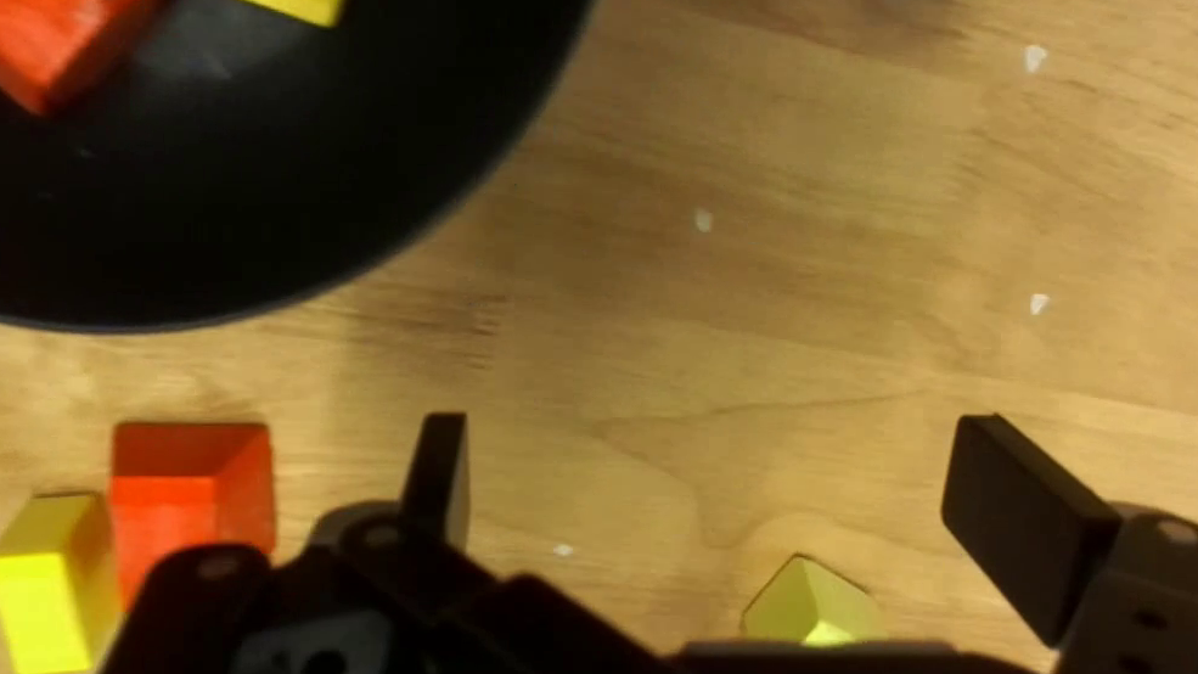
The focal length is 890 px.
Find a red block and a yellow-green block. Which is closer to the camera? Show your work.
Red block: pixel (189, 467), depth ≈ 21.6 cm
Yellow-green block: pixel (810, 610), depth ≈ 26.1 cm
Comparison: 21.6 < 26.1
Closer to the camera: red block
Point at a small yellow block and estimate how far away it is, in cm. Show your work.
Pixel: (48, 565)
Endpoints: (39, 498), (64, 670)
Apparent size = √((64 - 39)² + (670 - 498)²) = 174 px
True size ≈ 4.5 cm
Depth = focal length × true size / apparent size = 890 × 4.5 / 174 = 23.0 cm
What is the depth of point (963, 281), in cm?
25.2
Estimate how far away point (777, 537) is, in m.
0.279
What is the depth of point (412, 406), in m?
0.245
